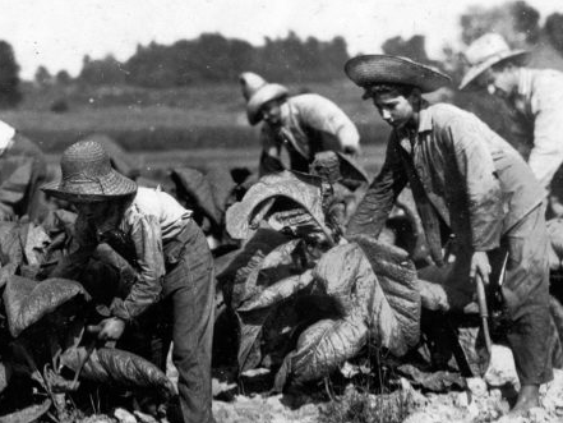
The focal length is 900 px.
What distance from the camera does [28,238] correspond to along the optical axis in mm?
3924

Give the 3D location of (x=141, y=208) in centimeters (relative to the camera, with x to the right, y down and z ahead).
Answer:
(-51, -1, 326)

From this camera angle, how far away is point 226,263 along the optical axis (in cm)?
392

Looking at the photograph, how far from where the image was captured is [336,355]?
3.50 m

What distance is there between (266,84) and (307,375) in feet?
9.60

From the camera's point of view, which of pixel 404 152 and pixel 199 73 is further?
pixel 199 73

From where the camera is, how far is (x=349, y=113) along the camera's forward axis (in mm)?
8877

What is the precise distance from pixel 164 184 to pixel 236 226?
42.6 inches

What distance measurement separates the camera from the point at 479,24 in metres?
8.12

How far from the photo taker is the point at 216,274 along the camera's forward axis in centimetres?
390

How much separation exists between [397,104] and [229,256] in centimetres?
100

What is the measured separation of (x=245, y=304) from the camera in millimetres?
3680

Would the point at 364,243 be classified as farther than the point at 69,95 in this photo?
No

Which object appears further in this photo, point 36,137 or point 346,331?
point 36,137

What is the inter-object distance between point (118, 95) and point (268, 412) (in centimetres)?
617

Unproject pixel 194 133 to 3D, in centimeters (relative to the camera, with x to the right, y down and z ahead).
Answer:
(-86, -77, 884)

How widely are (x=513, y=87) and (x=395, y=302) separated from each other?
5.58 feet

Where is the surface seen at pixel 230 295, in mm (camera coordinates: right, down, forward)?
(-225, 371, 3940)

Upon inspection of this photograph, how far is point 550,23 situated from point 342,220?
5.20 metres

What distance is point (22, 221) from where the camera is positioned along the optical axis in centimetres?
428

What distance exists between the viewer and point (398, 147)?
3.93 meters
